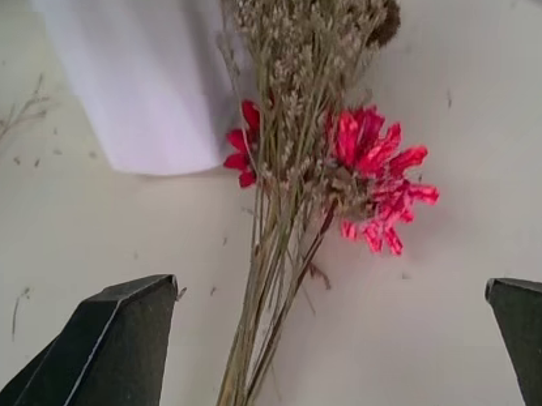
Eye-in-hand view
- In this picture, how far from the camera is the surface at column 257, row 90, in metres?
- Approximately 0.197 m
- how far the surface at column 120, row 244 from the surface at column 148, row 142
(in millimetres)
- Approximately 47 mm
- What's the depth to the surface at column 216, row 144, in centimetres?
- Approximately 21.4 cm
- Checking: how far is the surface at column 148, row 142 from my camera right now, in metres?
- Approximately 0.201 m
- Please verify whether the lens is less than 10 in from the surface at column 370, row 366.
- Yes
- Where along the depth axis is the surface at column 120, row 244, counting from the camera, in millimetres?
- Approximately 219 mm
